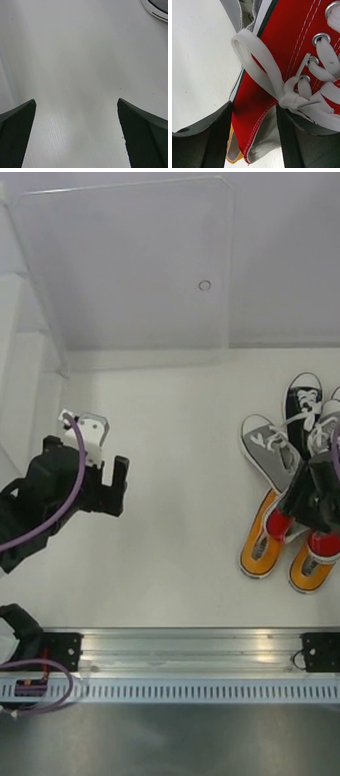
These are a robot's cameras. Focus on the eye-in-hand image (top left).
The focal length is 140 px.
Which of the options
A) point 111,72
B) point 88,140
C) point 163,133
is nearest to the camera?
point 163,133

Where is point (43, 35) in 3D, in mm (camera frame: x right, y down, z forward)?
(-112, -135, 375)

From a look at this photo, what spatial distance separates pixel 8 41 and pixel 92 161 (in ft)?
1.250

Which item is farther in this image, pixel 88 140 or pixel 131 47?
pixel 131 47

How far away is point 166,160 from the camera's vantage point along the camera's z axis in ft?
0.233

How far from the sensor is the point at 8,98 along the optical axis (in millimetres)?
340

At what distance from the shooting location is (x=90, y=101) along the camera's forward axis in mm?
350

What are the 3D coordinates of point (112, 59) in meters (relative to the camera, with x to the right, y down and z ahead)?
(0.077, -0.065, 0.371)

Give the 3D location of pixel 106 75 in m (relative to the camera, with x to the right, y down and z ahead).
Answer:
(0.059, -0.022, 0.363)

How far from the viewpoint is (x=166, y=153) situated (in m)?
0.069

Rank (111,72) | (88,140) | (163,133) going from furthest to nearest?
(111,72), (88,140), (163,133)

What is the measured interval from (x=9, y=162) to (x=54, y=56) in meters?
0.305

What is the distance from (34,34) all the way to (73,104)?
21.9 cm

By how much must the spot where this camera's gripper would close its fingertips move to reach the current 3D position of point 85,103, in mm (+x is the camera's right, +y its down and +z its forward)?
(12, 29, 200)

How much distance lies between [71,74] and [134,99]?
174mm

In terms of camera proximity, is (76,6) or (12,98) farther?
(76,6)

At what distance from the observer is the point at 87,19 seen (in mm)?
388

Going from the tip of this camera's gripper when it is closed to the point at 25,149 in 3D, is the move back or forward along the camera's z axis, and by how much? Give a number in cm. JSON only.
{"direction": "back", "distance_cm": 3.5}

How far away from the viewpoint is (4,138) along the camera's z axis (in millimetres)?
83

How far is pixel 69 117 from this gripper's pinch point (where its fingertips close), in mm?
205

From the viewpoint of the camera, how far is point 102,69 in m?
0.365

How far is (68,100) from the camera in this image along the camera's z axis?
348mm

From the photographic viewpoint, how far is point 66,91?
0.351 metres

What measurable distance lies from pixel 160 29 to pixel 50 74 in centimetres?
32.8

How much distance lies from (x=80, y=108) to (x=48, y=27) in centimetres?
24.3

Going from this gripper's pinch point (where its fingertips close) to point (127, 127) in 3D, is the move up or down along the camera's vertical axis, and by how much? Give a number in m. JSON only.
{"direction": "down", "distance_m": 0.019}

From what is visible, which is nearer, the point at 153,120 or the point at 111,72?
the point at 153,120
